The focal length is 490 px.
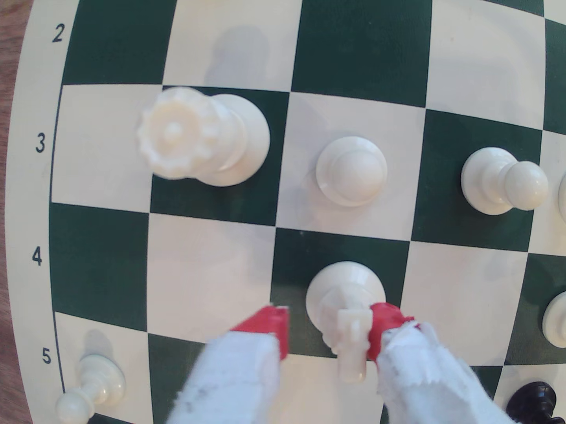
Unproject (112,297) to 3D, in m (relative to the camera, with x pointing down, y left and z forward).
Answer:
(0.026, 0.054, 0.140)

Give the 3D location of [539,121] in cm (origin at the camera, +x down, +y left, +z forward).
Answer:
(-2.7, -7.4, 12.3)

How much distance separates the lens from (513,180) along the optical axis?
0.101 meters

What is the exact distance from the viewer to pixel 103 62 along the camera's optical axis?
0.131 metres

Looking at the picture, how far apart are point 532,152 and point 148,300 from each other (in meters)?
0.121

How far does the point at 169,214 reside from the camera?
0.443 ft

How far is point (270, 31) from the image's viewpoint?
12.6 centimetres

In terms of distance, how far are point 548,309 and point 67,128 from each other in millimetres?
160

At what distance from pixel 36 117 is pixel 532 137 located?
15.4 centimetres

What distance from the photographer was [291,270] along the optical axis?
13.4cm

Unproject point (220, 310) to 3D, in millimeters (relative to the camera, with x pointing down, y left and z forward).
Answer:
(28, 18, 137)

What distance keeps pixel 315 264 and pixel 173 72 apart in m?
0.068

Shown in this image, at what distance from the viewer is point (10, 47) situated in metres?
0.133

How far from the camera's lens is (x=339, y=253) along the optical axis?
0.435 feet

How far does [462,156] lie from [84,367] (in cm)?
13.3

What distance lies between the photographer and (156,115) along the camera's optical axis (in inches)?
3.21

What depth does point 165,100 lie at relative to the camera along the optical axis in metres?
0.081

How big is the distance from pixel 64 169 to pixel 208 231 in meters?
0.052
